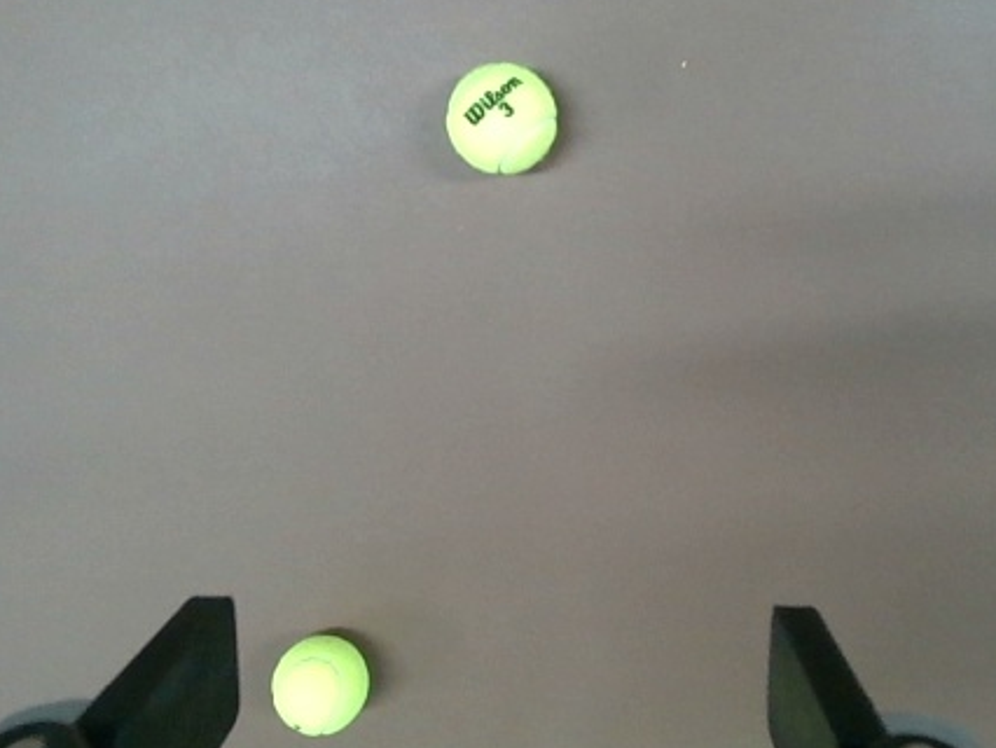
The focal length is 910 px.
Aiming the tool tip at the tennis ball at (x=499, y=118) without moving forward requires 0.03 meters to the left and 0.15 meters up.
Moving straight along its axis, the tool tip reaches the level of the tennis ball at (x=499, y=118) after 0.39 meters.
